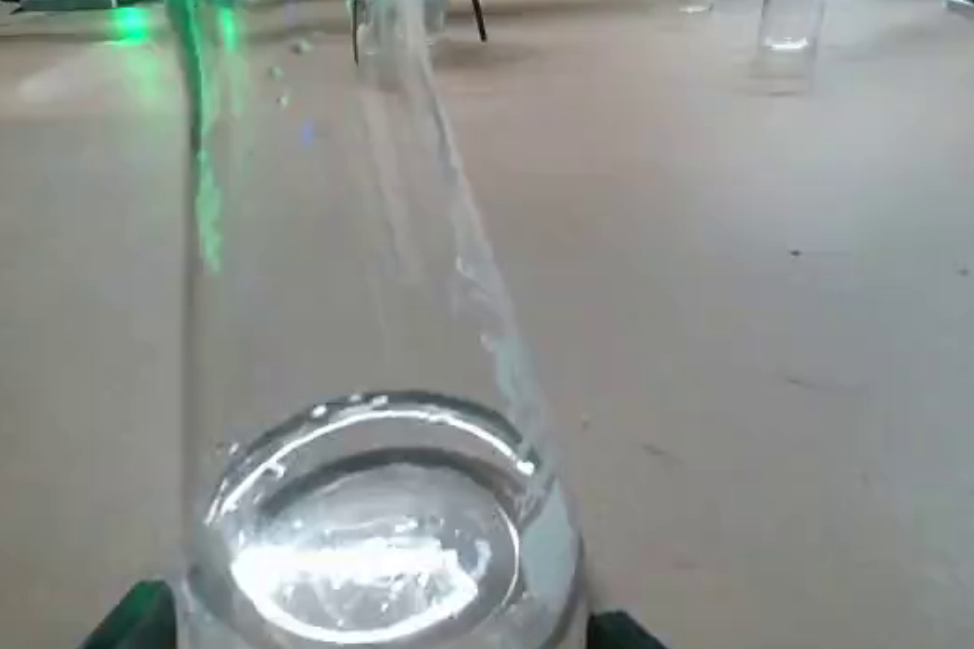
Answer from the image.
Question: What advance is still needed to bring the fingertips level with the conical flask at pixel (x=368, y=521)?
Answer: Estimated 0.007 meters.

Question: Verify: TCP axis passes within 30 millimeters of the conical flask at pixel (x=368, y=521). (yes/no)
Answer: Yes.

